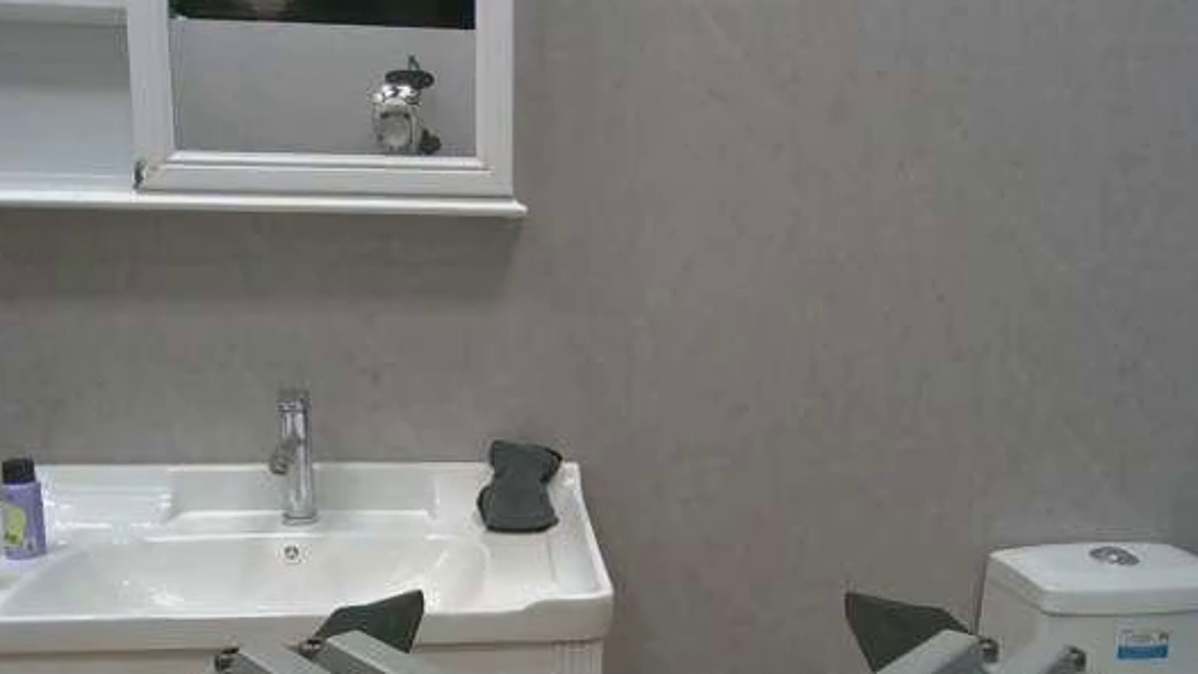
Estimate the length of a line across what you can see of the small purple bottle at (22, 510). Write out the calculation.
True span ≈ 12.4 cm
Edge pixels: (19, 458), (26, 558)
Apparent span = √((26 - 19)² + (558 - 458)²) = 100 px
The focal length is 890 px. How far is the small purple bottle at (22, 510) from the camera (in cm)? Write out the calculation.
Distance from the camera = focal length × true span / apparent span = 890 × 12.4 / 100 = 110.4 cm
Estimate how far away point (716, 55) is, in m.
1.244
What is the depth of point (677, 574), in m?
1.404
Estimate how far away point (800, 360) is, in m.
1.352
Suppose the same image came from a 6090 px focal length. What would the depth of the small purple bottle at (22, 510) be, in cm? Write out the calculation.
Distance from the camera = focal length × true span / apparent span = 6090 × 12.4 / 100 = 755.2 cm
